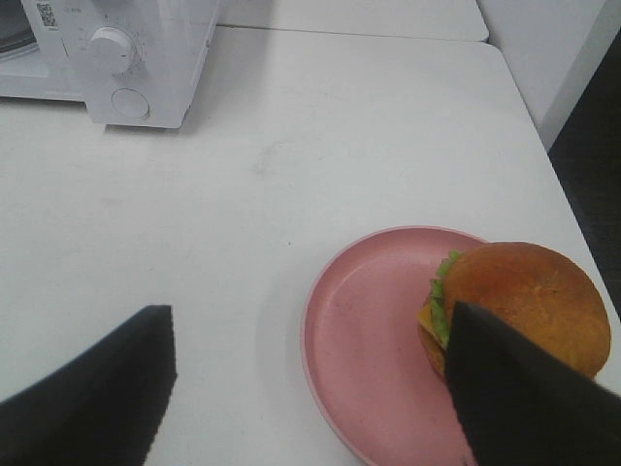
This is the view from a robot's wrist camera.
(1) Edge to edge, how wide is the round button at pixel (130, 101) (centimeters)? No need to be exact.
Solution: 4 cm
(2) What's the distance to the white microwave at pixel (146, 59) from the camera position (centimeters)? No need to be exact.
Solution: 45 cm
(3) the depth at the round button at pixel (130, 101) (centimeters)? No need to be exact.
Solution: 49 cm
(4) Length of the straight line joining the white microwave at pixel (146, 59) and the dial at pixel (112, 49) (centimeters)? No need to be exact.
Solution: 3 cm
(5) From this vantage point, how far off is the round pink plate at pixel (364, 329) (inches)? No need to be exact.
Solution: 15 in
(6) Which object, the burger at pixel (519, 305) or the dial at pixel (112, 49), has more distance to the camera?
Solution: the dial
